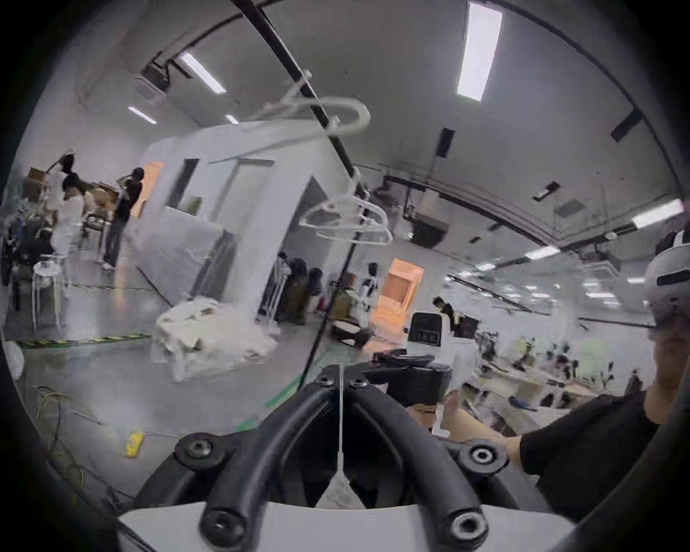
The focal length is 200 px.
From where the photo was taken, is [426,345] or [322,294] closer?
[426,345]

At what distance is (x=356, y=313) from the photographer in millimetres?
4053

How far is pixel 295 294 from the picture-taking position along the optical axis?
12.638 ft

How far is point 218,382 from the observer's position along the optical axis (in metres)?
1.337

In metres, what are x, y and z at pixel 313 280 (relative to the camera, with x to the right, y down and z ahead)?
(-0.666, 0.076, 4.241)

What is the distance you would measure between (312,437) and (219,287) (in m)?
2.695

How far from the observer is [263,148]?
256.8cm

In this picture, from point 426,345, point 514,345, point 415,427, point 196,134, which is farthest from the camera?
point 514,345

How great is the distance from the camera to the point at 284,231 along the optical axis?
2709 mm

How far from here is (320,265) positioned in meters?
4.604

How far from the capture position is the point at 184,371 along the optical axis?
116.0 cm

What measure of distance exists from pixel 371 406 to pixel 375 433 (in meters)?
0.011

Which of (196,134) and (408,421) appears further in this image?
(196,134)

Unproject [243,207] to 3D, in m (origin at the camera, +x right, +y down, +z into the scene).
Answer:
(-1.406, -0.967, 2.496)

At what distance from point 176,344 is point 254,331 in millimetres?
971

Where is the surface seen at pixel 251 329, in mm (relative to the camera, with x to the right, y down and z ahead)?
(-1075, 597, 2135)

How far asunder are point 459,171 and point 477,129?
1245 millimetres

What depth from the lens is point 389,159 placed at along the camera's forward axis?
15.621 feet

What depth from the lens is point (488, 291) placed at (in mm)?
5831

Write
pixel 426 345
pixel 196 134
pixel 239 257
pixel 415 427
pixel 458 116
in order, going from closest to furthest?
pixel 415 427 < pixel 426 345 < pixel 239 257 < pixel 458 116 < pixel 196 134

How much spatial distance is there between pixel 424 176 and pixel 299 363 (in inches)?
200.05

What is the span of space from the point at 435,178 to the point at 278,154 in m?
3.908

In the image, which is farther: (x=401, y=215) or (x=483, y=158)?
(x=401, y=215)
